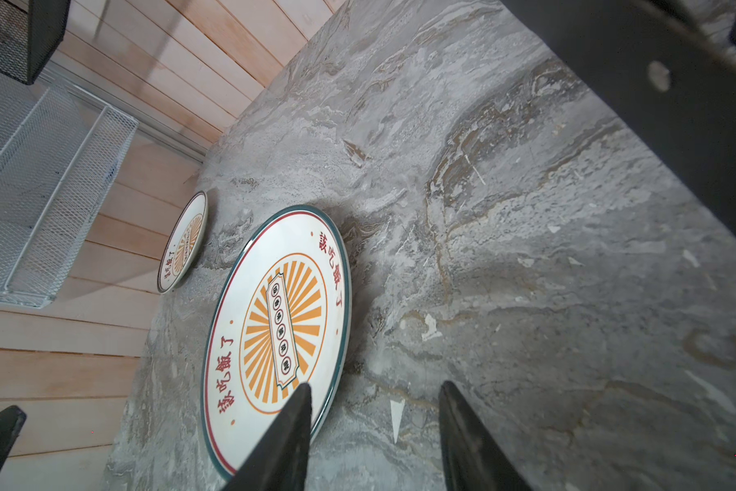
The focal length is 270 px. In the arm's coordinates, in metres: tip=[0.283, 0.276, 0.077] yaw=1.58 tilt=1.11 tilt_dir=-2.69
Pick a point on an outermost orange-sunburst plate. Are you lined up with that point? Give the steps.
Outermost orange-sunburst plate: at (279, 331)
Going straight down, the gripper lands at: (454, 395)
Gap right in the picture ≈ -0.151 m
Gap up in the picture ≈ 0.047 m
Picture right, in the arm's axes = (cos(yaw), sin(yaw)) = (cos(1.58), sin(1.58)) = (-0.009, 1.000)
Picture up, in the arm's axes = (-sin(yaw), cos(yaw)) = (-1.000, -0.009)
Move = gap right × picture right + gap up × picture up = -0.151 × (-0.009, 1.000) + 0.047 × (-1.000, -0.009) = (-0.046, -0.151) m
Goal = tip + move = (0.283, 0.276) + (-0.046, -0.151) = (0.237, 0.125) m
Distance to move = √((-0.046)² + (-0.151)²) = 0.158 m
Lined up (within 0.02 m)? 0.158 ≥ 0.02, so no
